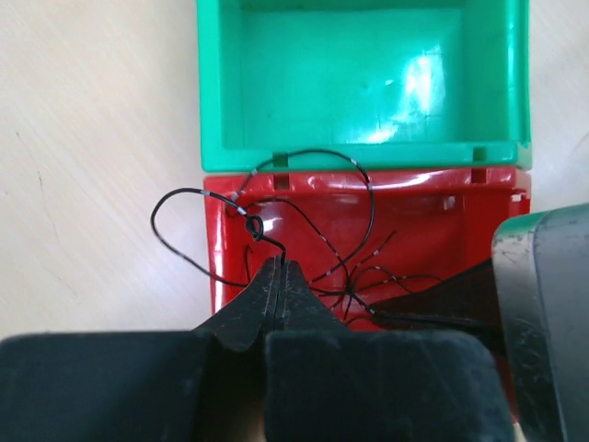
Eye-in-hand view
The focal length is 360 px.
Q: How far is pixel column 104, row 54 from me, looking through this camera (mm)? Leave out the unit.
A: 228
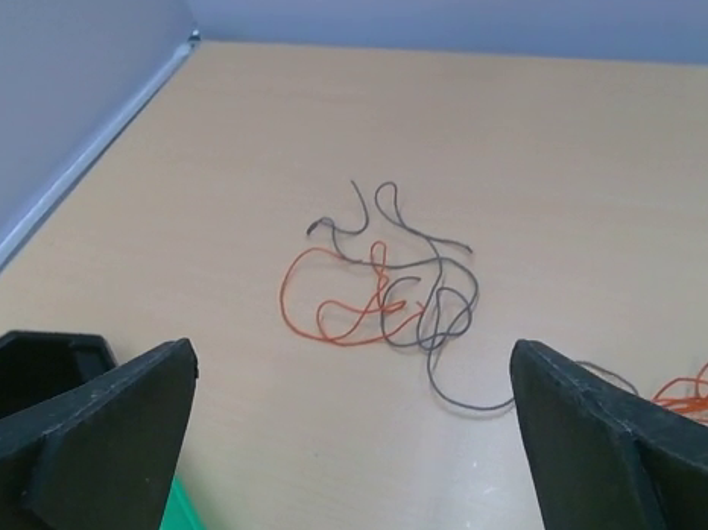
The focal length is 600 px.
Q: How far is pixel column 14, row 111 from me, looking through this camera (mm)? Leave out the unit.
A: 589
